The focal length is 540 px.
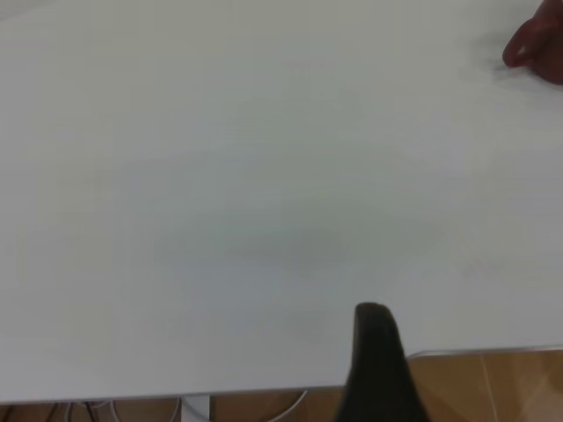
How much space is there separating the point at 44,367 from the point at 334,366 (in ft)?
1.33

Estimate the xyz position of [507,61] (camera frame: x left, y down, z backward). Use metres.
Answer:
(-0.220, -0.157, -0.546)

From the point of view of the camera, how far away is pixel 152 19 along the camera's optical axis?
1.986 ft

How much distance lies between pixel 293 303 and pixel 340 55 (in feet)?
0.92

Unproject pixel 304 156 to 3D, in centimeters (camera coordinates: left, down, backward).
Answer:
(-1.7, -5.9, -52.1)

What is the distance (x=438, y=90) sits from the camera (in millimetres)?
553

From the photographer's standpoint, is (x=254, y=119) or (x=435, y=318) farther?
(x=254, y=119)

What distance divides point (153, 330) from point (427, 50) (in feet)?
1.30

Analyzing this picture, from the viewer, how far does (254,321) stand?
0.45m

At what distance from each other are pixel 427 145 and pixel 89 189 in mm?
325

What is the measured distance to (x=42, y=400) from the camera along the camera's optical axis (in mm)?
427

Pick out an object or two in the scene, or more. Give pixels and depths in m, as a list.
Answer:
- red cup (537, 48): 0.529 m
- wooden floor (493, 387): 1.363 m

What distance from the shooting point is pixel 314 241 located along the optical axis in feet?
1.58

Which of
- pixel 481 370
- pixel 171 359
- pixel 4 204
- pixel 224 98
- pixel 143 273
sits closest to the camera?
pixel 171 359

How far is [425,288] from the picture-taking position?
0.46 meters

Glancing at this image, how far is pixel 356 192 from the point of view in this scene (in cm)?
50.2

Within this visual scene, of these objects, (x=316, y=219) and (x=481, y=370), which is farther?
(x=481, y=370)

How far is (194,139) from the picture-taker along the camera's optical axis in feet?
1.75
